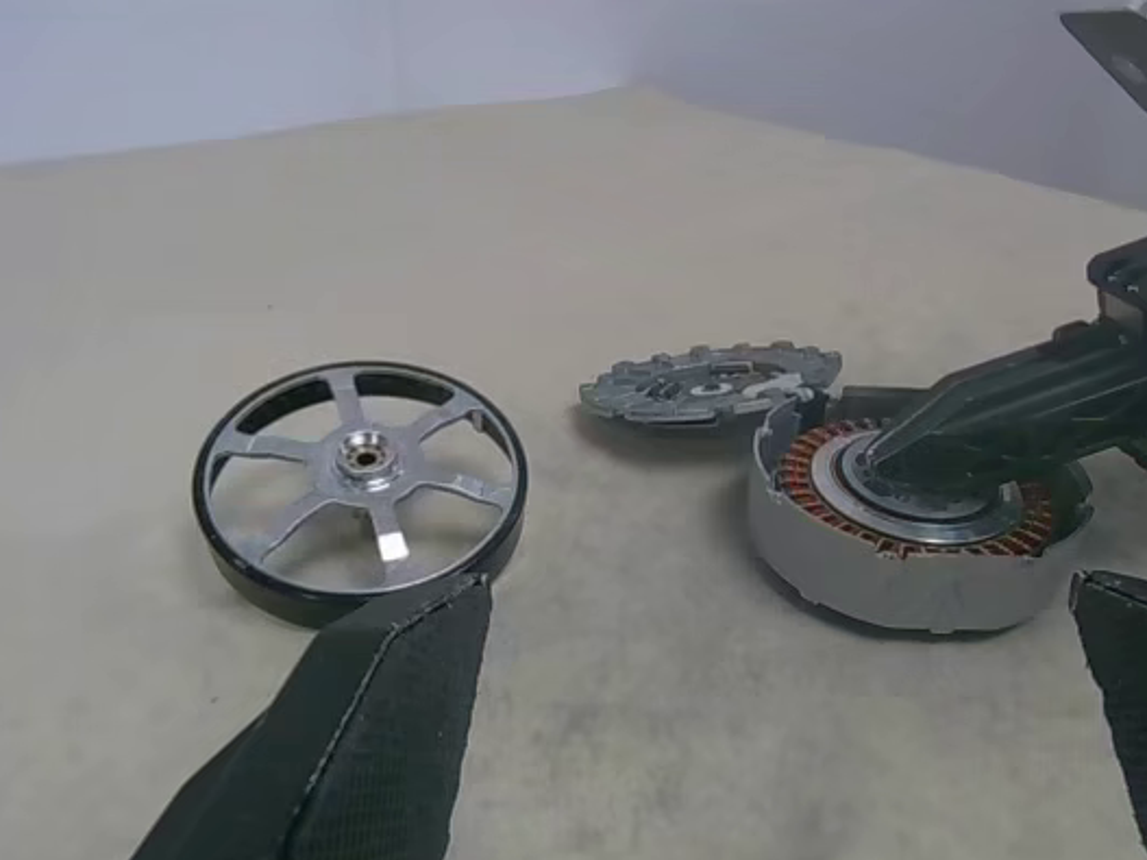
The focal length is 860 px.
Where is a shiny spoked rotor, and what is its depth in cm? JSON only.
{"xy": [368, 467], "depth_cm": 22.2}
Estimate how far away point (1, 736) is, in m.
0.176
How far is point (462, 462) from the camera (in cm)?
25.3
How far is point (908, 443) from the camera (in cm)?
21.7
